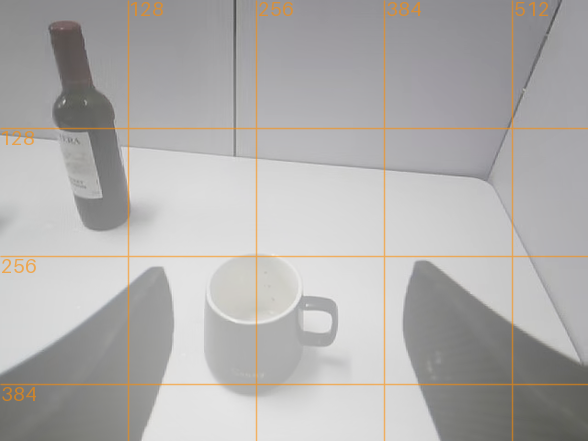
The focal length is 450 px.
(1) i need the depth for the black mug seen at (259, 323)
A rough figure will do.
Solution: 336 mm.
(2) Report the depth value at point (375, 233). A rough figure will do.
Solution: 559 mm.
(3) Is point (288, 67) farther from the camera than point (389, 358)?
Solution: Yes.
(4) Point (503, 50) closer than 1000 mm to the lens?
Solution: Yes.
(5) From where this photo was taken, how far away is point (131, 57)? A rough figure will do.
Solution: 600 mm.
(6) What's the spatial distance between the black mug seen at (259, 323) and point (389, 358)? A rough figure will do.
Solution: 152 mm.
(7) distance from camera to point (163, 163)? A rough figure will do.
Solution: 647 mm.
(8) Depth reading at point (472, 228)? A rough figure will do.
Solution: 578 mm.
